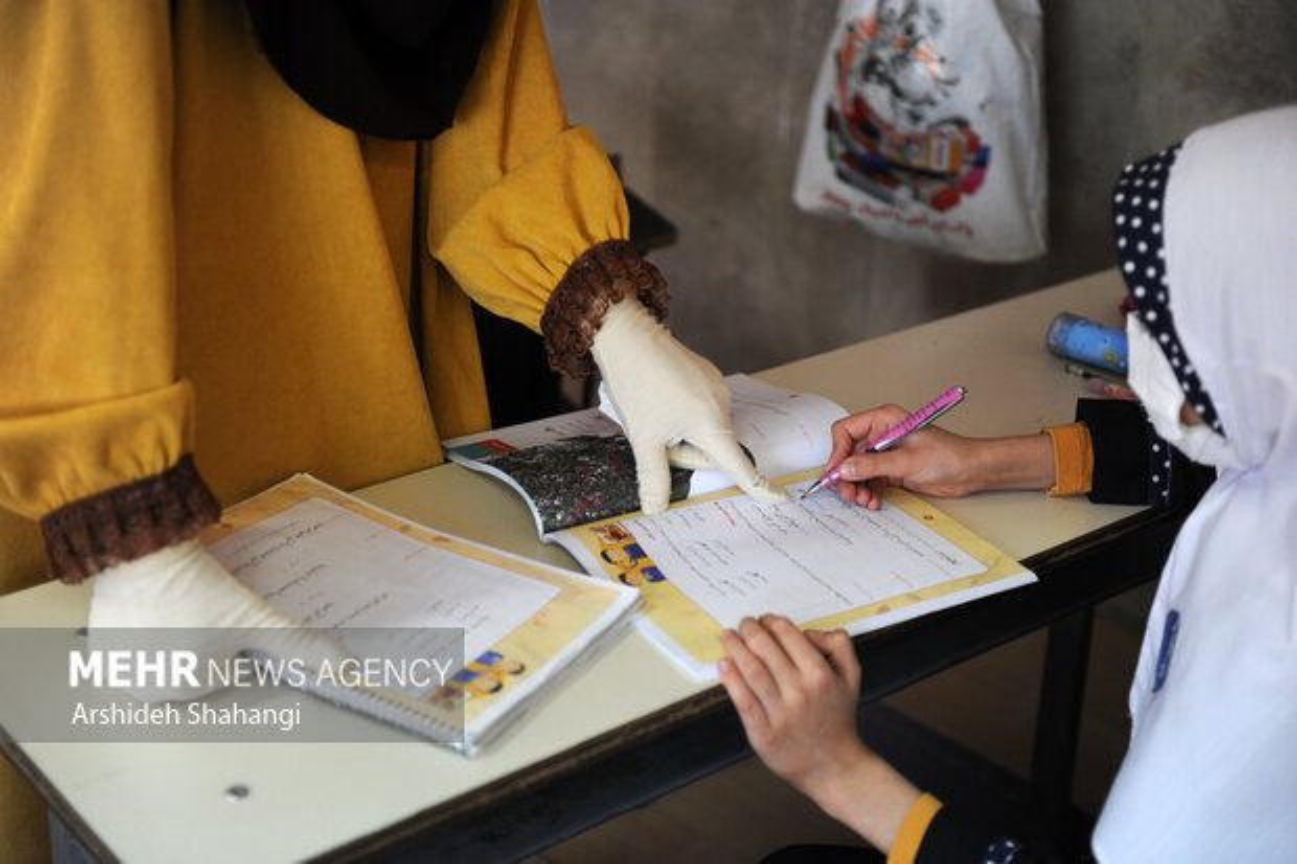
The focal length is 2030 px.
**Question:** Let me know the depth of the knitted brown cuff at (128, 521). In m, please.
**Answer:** It's 1.15 m away.

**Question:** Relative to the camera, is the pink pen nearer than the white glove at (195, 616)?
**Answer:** no

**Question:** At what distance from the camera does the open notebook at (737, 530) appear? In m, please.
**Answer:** Maybe 1.36 m.

